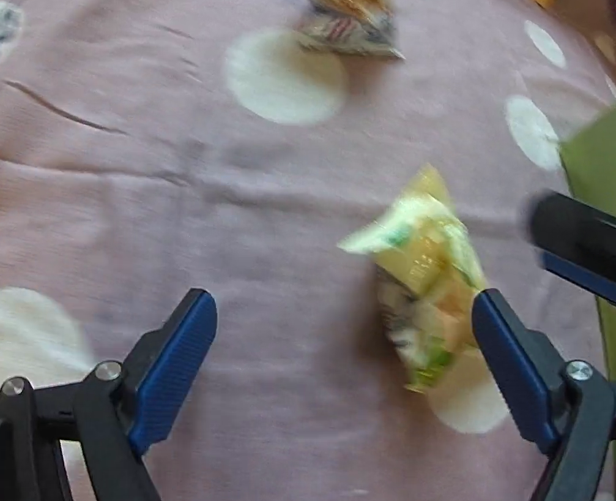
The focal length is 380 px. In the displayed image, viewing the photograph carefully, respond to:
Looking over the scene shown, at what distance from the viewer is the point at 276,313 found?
14.9 cm

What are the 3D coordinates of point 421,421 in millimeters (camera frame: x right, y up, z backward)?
(48, -78, -151)

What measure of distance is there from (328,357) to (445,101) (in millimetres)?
180

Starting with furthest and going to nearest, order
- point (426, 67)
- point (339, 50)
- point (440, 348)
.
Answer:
1. point (426, 67)
2. point (339, 50)
3. point (440, 348)

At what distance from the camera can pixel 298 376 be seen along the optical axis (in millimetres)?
143

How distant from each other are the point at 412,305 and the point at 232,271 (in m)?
0.071

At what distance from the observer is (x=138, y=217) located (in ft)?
0.462

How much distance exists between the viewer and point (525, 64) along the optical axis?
0.289m

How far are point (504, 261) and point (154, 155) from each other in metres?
0.192

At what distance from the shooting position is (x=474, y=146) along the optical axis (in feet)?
0.722

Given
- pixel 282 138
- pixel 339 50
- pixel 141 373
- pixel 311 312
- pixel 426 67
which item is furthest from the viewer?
pixel 426 67

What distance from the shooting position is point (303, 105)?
185 millimetres

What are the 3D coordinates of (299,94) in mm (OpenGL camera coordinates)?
(-6, 82, -186)

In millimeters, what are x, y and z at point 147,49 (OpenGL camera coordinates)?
(-86, 99, -161)

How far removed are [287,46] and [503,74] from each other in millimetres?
198

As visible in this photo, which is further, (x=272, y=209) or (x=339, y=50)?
(x=339, y=50)

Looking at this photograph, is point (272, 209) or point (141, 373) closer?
point (141, 373)

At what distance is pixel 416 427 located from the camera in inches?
5.87

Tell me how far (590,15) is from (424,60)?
1.727 ft

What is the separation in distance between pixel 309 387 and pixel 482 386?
0.089 metres

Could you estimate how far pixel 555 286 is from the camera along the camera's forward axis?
20.4cm

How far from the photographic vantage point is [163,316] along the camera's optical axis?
133 mm

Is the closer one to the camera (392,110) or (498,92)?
(392,110)
